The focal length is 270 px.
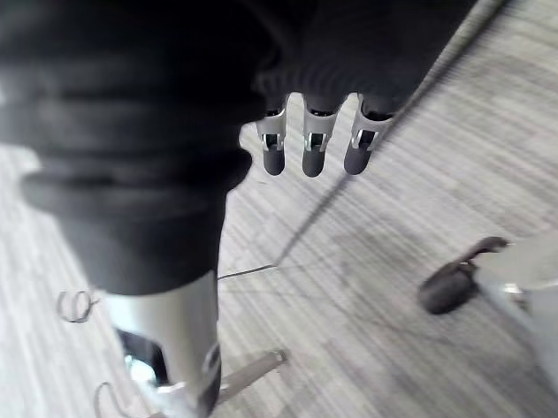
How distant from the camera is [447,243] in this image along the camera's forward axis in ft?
1.717

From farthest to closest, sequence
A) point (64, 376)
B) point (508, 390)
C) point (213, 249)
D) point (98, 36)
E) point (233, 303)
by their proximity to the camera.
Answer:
1. point (64, 376)
2. point (233, 303)
3. point (508, 390)
4. point (213, 249)
5. point (98, 36)

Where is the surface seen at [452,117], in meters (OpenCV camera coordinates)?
(0.345, -0.181, 0.554)

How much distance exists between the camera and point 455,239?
1.701ft

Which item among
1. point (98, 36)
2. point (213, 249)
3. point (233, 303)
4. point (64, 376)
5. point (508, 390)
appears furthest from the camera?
point (64, 376)

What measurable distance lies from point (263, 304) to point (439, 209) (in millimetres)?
447

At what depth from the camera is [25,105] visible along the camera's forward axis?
0.045 meters

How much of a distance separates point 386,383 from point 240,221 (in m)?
0.498

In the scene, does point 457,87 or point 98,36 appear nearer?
point 98,36

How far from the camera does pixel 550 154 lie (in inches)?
18.79

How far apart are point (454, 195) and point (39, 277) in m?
1.524

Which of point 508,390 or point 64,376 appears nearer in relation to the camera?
point 508,390

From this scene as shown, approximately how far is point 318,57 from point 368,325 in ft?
1.914

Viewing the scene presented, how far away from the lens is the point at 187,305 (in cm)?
6.7

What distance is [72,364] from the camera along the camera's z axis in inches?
36.53

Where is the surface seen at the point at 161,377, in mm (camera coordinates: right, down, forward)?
(-33, 47, 72)

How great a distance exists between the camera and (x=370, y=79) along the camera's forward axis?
0.270 ft

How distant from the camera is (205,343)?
0.075m

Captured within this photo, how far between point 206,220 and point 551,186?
2.082 feet

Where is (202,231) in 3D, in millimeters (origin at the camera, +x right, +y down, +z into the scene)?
(-18, 5, 62)

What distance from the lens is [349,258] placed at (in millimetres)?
595

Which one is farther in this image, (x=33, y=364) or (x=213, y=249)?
(x=33, y=364)

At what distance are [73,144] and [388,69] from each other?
8.0cm
